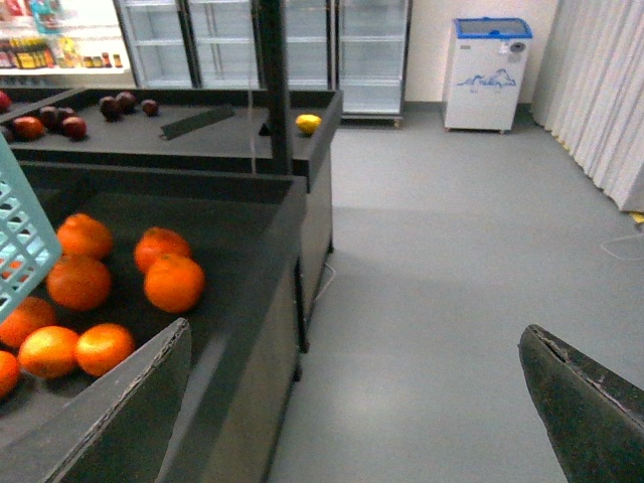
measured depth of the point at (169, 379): 8.6 centimeters
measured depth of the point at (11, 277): 43.7 centimeters
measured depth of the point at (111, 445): 6.8 centimeters
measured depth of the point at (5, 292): 44.5 centimeters
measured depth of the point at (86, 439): 6.2 centimeters
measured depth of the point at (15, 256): 42.7 centimeters
